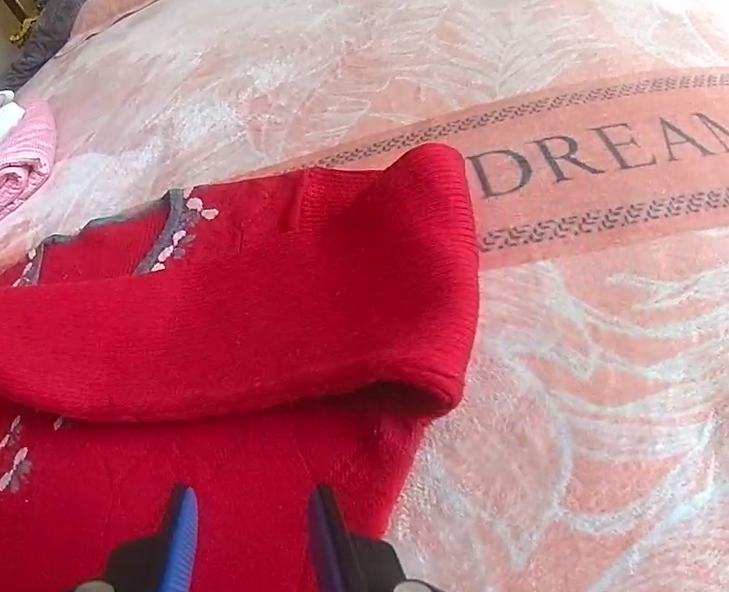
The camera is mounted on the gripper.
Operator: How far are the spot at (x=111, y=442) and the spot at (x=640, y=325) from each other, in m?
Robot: 0.261 m
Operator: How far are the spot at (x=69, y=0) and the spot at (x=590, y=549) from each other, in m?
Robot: 1.421 m
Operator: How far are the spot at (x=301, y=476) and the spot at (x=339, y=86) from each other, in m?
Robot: 0.321 m
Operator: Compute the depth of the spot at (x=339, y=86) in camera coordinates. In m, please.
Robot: 0.401 m
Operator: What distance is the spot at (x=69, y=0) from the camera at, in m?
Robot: 0.977 m
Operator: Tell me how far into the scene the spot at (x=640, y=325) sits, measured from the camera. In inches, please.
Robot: 7.7 in
